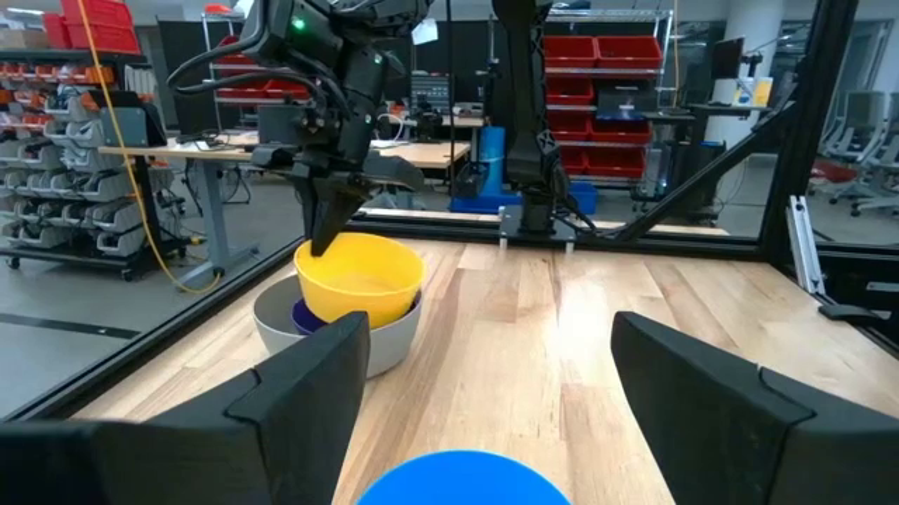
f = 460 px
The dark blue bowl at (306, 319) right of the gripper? no
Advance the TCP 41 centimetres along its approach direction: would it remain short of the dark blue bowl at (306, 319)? no
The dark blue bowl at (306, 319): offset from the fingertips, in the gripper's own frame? left by 14.5 centimetres / down by 14.0 centimetres / forward by 27.3 centimetres
